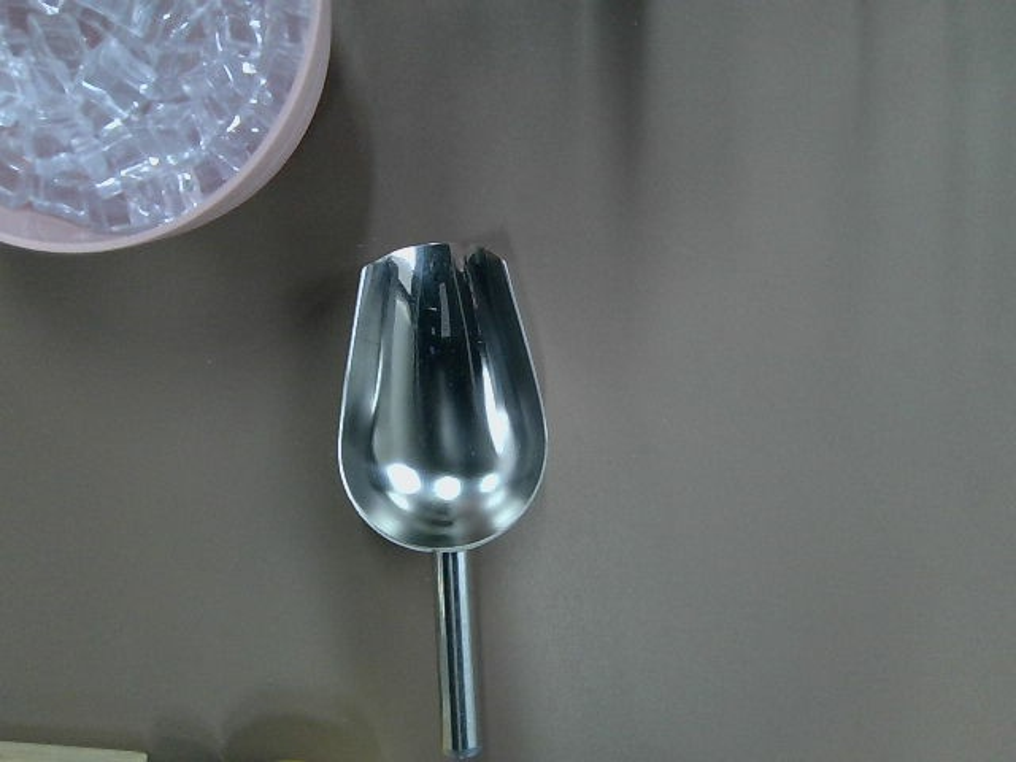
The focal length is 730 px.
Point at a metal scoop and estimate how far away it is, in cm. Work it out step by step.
Pixel: (442, 429)
Edge pixels: (346, 487), (524, 509)
Apparent size = √((524 − 346)² + (509 − 487)²) = 179 px
True size ≈ 8.2 cm
Depth = focal length × true size / apparent size = 730 × 8.2 / 179 = 33.4 cm
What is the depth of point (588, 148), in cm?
36.1
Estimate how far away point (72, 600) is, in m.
0.396
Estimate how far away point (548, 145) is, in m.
0.362
